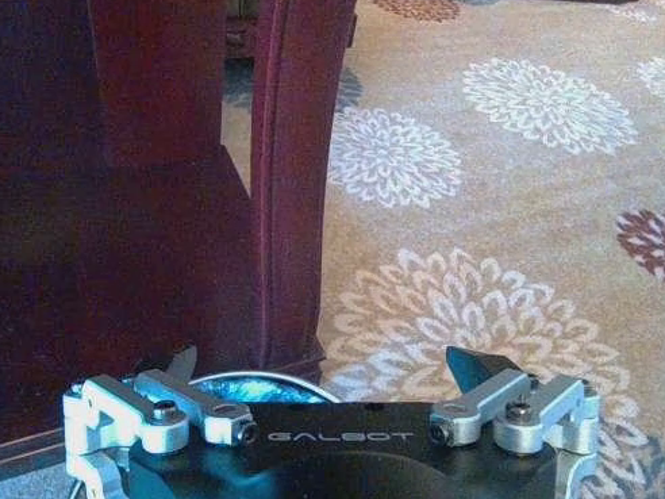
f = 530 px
Can you tell if pixel (626, 432) is more than 52 centimetres away from the camera?
Yes
Pixel (249, 52) and pixel (152, 290): distance?
Approximately 65.1 centimetres
Looking at this photo, what's the depth of pixel (331, 14)?
Approximately 39.0 centimetres
What's the range from the camera to pixel (2, 98)?
Approximately 65.8 centimetres
From where this photo was taken, how far away is pixel (152, 290)?
Approximately 67.2 centimetres
